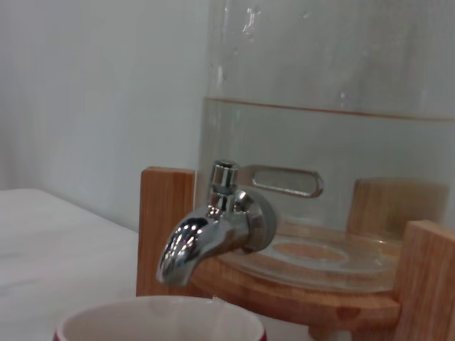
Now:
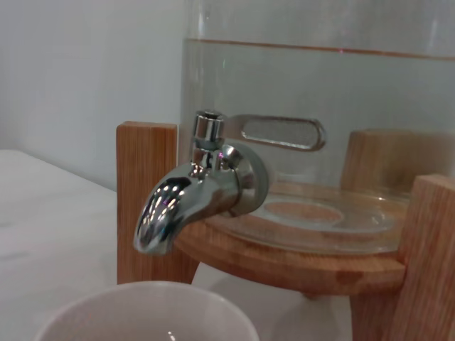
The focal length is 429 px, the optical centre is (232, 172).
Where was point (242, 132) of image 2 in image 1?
[253, 180]
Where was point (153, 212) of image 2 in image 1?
[174, 248]
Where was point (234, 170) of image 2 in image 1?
[245, 213]
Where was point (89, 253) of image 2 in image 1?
[107, 289]
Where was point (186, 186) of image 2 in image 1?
[203, 225]
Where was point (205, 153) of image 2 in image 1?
[220, 196]
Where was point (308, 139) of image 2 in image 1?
[309, 187]
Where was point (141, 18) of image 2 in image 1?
[164, 71]
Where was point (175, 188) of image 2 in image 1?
[194, 227]
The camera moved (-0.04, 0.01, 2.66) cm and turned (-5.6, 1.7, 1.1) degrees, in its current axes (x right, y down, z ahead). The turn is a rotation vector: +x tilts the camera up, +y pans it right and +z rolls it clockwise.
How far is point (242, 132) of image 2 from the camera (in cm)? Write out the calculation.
Match in image 1: (253, 180)
Lens distortion: small
With the camera's turn undone = (253, 180) rotated by (5.6, -1.7, -1.1) degrees = (240, 138)
Shift in y = 138 − 132 = 6 px, too small to triangulate
Estimated depth ≈ 16.2 cm
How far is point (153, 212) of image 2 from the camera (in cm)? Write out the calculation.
Match in image 1: (174, 248)
Lens distortion: small
With the camera's turn undone = (174, 248) rotated by (5.6, -1.7, -1.1) degrees = (163, 207)
Shift in x = 163 − 153 = 10 px
Pixels from centre = 163 − 232 = -69 px
Depth = (focal length × move right − pixels from centre × move ahead) ÷ shift = (429 × (-0.04) − (-69) × 2.66) ÷ 10 = (-17.16 − (-183.54)) ÷ 10 = 166.38 ÷ 10 = 16.6 cm
